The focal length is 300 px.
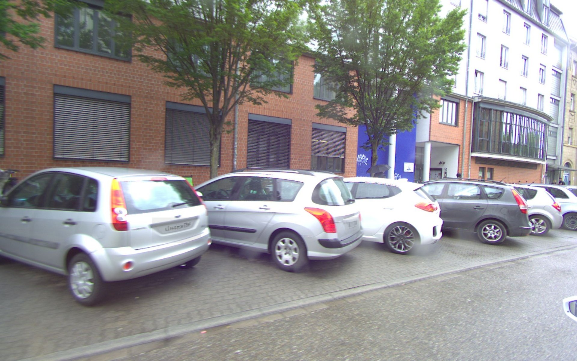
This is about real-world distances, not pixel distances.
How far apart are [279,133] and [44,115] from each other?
9280 mm

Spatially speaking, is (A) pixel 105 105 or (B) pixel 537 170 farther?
(B) pixel 537 170

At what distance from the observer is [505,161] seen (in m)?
26.3

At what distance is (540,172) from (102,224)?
126 feet

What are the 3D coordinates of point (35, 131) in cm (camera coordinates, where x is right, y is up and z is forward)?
(-874, 169, 1011)

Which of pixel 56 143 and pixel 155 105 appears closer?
pixel 56 143

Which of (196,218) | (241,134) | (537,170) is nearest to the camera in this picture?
(196,218)

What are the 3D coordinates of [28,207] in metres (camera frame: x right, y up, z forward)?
(-3.31, -0.30, 3.74)

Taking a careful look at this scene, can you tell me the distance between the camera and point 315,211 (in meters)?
4.53

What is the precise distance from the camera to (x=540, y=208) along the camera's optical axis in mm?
9051

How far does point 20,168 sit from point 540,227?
16864 mm

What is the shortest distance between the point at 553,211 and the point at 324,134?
406 inches

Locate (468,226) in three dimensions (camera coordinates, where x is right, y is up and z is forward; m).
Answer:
(4.58, -1.09, 7.63)

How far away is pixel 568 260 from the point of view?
611 cm

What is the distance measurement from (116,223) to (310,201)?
2.57 meters

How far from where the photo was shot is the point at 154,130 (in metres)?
12.0

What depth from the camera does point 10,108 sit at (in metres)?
9.79

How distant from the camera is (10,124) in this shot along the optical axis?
9.78 meters

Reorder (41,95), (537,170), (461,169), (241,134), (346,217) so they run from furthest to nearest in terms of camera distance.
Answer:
(537,170), (461,169), (241,134), (41,95), (346,217)

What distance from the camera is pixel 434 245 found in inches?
268

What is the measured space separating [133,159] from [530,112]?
31277 mm

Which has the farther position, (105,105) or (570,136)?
(570,136)

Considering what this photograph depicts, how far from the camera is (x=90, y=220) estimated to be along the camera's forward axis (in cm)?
321
